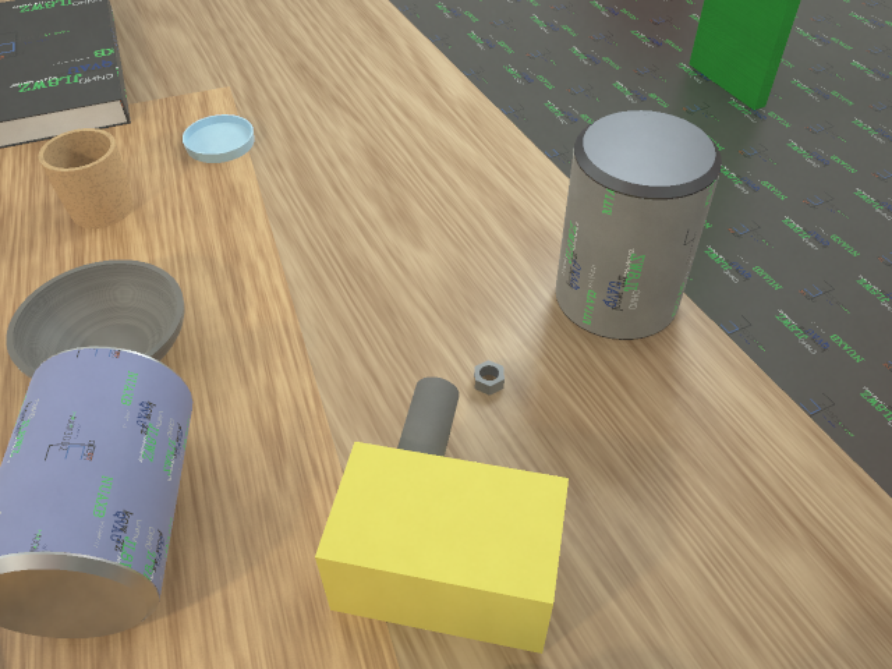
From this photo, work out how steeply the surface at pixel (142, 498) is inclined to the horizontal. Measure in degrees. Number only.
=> 60
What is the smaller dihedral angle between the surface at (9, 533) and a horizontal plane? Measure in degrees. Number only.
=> 15
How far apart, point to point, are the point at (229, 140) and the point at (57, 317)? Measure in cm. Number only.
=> 20.4
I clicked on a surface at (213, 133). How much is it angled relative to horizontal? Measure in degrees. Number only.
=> 0
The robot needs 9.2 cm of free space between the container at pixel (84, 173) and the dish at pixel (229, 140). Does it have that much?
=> no
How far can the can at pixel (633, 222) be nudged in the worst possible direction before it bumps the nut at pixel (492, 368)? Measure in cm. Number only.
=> 5.6
